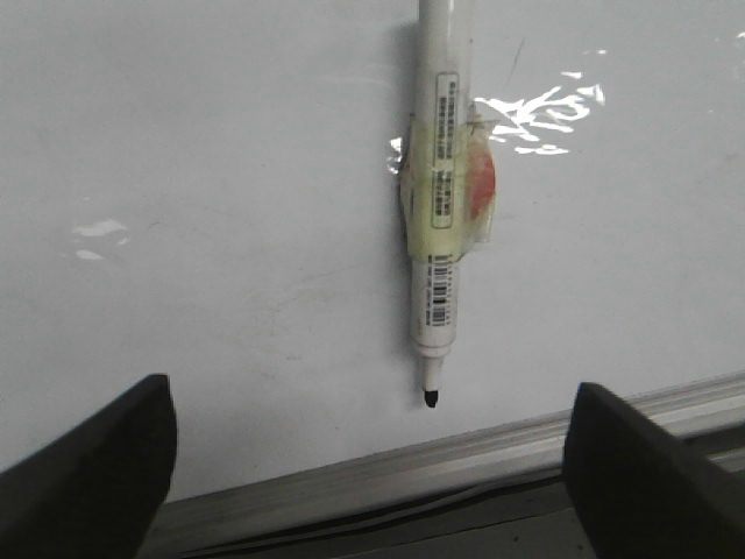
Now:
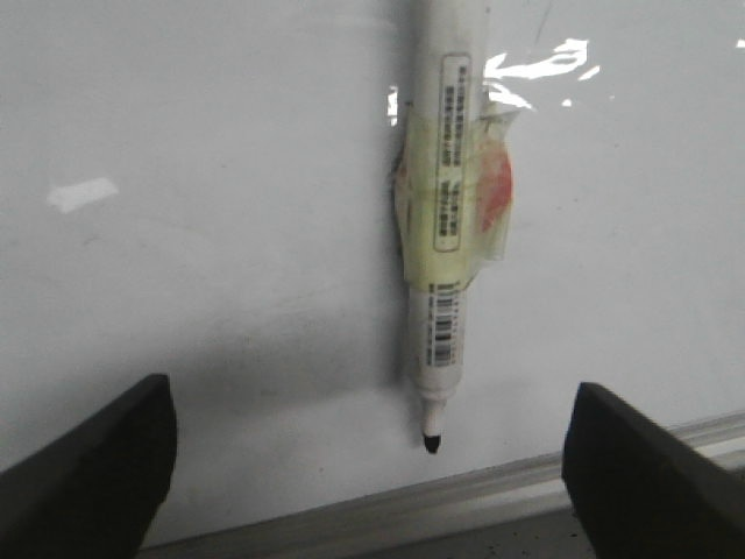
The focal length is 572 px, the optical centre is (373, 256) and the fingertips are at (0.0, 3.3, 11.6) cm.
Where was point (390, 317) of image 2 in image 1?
[397, 293]
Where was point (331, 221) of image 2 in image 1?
[348, 212]
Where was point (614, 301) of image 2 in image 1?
[584, 281]
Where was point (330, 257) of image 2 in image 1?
[347, 242]
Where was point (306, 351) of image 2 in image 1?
[326, 321]
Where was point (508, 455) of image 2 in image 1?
[497, 418]
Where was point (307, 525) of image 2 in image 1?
[322, 480]
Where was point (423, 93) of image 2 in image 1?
[422, 104]
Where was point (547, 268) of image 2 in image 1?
[527, 253]
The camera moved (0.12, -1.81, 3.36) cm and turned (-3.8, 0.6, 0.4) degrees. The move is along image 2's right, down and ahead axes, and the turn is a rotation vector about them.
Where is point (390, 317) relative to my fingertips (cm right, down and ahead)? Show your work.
In image 1: (397, 293)
Lens distortion: small
Corrected for the turn = (397, 293) rotated by (3.8, -0.6, -0.4) degrees = (391, 255)
Parallax in y = 255 - 317 = -62 px
Pixels from centre = 255 - 256 = -1 px
Depth = (focal length · move down - pixels from centre · move ahead) / parallax = (572 · (-1.81) - (-1) · 3.36) / (-62) = (-1035.32 - (-3.36)) / (-62) = -1031.96 / (-62) = 16.6 cm
Right of the camera = (x - centre x) · depth / focal length = (390 - 373) · 16.6 / 572 = 0.5 cm
Down from the camera = (y - centre y) · depth / focal length = (317 - 256) · 16.6 / 572 = 1.8 cm
From the fingertips = (right, down, depth) - fingertips = (0.5, 1.8, 16.6) - (0.0, 3.3, 11.6) = (0.5, -1.5, 5.0) cm
Between the fingers? no
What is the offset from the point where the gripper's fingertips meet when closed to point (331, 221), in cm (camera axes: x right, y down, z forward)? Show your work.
In image 1: (348, 212)
Lens distortion: small
Corrected for the turn = (348, 212) rotated by (3.8, -0.6, -0.4) degrees = (341, 174)
Parallax in y = 174 - 221 = -47 px
Pixels from centre = 174 - 256 = -82 px
Depth = (focal length · move down - pixels from centre · move ahead) / parallax = (572 · (-1.81) - (-82) · 3.36) / (-47) = (-1035.32 - (-275.52)) / (-47) = -759.8 / (-47) = 16.2 cm
Right of the camera = (x - centre x) · depth / focal length = (331 - 373) · 16.2 / 572 = -1.2 cm
Down from the camera = (y - centre y) · depth / focal length = (221 - 256) · 16.2 / 572 = -1.0 cm
From the fingertips = (right, down, depth) - fingertips = (-1.2, -1.0, 16.2) - (0.0, 3.3, 11.6) = (-1.2, -4.3, 4.6) cm
Between the fingers? no
